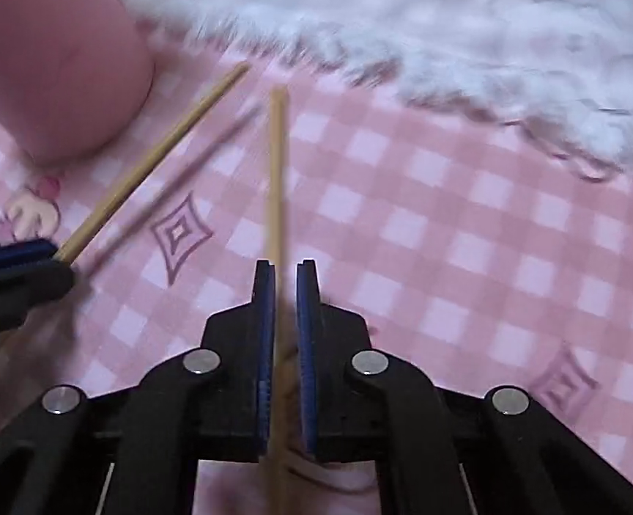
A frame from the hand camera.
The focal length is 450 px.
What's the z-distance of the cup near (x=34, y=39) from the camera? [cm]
12.0
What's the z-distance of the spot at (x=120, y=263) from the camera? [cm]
16.2
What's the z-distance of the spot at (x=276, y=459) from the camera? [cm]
13.5
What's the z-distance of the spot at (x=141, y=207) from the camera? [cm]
16.8
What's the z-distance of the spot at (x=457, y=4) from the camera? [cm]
17.6
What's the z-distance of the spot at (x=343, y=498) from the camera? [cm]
12.9
